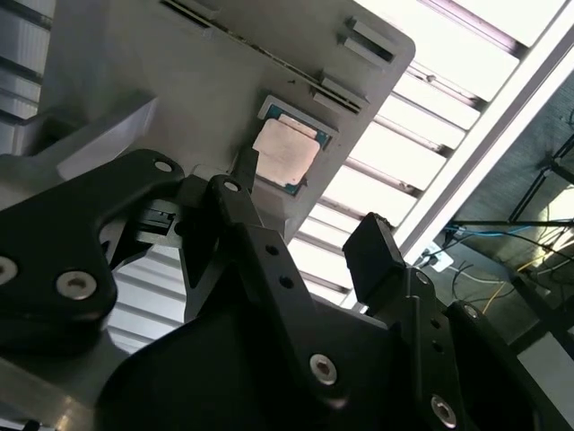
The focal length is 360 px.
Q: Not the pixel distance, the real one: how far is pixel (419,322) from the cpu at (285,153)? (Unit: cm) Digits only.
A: 18.1
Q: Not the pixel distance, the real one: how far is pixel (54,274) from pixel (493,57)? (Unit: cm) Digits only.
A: 28.1
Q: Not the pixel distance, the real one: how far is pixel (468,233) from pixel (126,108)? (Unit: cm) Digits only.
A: 124.3
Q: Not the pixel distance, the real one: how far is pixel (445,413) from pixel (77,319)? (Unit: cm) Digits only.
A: 6.8
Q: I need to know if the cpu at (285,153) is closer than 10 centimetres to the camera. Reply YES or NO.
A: NO
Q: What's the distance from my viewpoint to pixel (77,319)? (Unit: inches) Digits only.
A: 2.3
